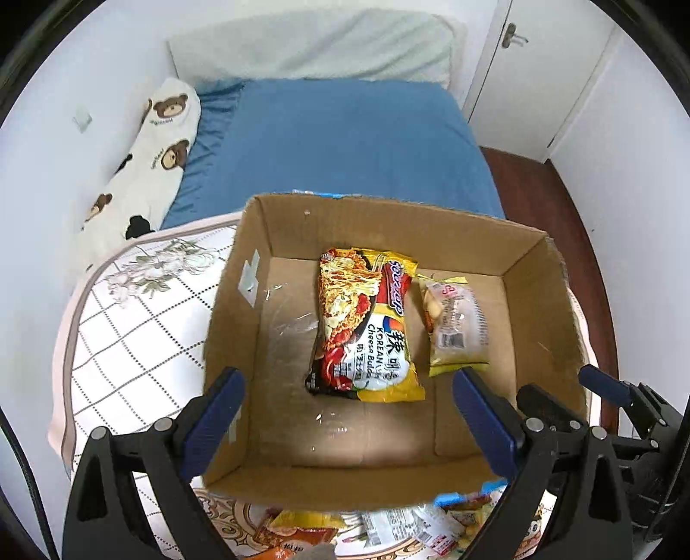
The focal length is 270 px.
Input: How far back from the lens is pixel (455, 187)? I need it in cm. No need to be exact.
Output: 78cm
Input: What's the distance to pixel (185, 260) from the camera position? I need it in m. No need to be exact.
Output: 0.31m
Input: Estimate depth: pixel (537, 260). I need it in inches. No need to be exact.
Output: 11in
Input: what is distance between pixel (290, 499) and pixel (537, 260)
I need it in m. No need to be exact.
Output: 0.36m
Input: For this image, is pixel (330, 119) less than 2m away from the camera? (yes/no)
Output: Yes
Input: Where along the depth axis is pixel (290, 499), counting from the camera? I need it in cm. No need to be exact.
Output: 14cm
